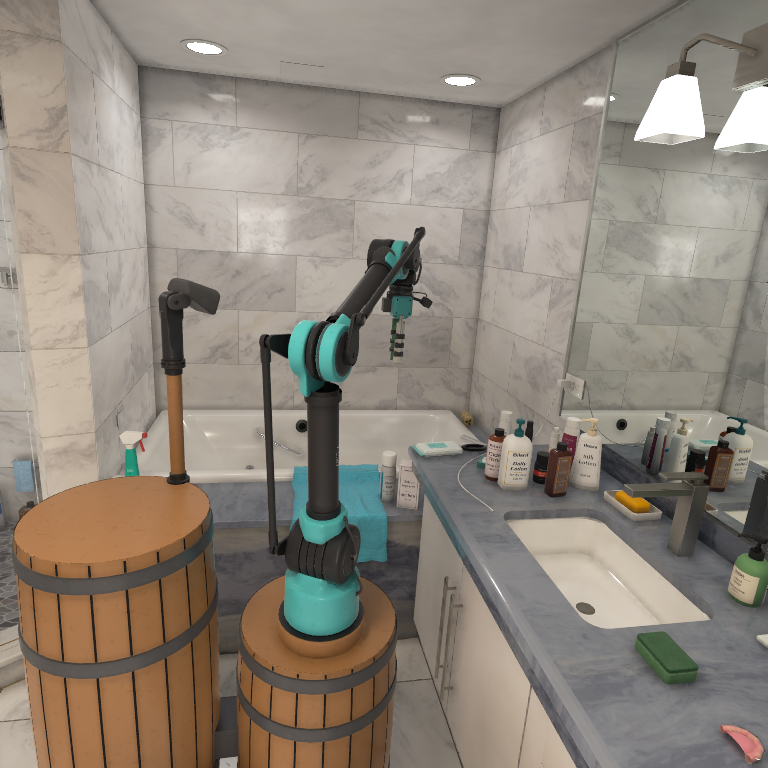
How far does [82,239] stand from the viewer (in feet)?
5.706

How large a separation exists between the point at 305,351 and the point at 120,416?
155.1cm

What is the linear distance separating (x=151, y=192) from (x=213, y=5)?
109.9 cm

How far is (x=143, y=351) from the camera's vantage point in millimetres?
2639

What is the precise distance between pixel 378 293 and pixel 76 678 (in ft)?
2.959

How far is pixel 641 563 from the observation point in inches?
55.49

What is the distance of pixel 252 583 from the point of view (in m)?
2.015

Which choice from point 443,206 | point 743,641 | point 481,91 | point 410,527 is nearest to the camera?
point 743,641

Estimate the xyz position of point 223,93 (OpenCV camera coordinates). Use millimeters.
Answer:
(-788, -1426, 2604)

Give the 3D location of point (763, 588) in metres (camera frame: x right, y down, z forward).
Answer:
(0.836, 0.451, 1.169)

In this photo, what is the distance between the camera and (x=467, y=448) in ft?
6.494

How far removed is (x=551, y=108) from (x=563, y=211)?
1.631 feet

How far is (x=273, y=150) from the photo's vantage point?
2712 mm

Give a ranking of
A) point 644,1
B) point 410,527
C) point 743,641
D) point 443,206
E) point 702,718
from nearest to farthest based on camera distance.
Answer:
point 702,718 < point 743,641 < point 644,1 < point 410,527 < point 443,206

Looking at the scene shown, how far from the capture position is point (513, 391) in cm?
266.8

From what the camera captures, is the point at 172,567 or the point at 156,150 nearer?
the point at 172,567

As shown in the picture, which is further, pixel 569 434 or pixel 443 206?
pixel 443 206

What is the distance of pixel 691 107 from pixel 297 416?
2.279 m

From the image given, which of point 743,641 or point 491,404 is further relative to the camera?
point 491,404

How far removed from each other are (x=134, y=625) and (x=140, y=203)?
2.190 meters

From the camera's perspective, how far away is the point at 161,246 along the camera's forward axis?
2736 millimetres

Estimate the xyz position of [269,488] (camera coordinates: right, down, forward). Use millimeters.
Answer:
(-227, 207, 1052)

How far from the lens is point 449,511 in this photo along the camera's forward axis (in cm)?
152.8
